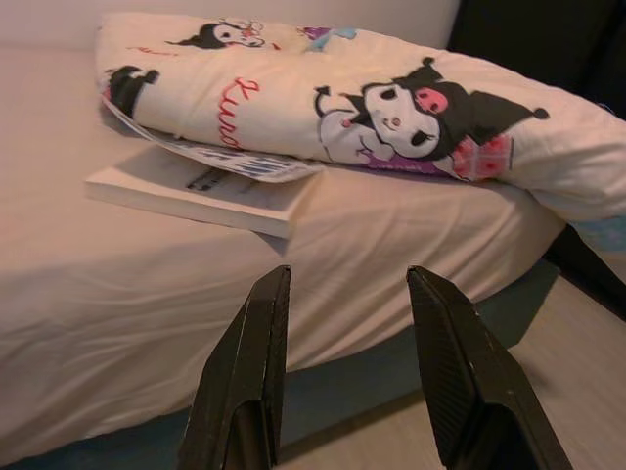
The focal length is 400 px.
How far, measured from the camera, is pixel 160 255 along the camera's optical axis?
1.052ft

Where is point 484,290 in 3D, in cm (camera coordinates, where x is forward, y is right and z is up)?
(56.3, 24.2, -8.6)

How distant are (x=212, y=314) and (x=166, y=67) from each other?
0.322 meters

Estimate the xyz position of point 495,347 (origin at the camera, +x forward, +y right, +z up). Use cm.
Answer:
(7.6, 3.5, -2.3)

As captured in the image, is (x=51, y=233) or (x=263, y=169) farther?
(x=263, y=169)

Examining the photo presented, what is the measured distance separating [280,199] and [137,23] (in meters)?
0.729

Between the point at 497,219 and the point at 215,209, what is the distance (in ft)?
1.129

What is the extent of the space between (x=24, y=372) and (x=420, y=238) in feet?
1.230

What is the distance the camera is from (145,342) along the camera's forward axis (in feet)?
1.079

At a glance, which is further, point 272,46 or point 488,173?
point 272,46

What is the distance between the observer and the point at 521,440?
62 millimetres

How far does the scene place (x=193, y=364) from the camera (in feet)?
1.194

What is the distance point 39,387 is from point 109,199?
162 mm

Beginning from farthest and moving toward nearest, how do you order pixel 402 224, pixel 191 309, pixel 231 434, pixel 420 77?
pixel 420 77 > pixel 402 224 > pixel 191 309 > pixel 231 434

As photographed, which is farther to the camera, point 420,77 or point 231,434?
point 420,77

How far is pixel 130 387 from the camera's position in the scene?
1.125 ft

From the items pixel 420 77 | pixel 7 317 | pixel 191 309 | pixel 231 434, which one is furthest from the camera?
pixel 420 77

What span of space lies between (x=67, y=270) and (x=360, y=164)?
328mm

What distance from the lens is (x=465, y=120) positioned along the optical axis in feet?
1.481

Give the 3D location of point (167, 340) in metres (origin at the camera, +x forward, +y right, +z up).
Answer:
(0.338, -0.126, -0.095)

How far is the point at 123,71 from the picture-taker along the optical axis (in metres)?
0.522

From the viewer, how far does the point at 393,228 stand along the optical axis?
420 mm

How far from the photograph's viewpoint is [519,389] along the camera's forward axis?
68mm
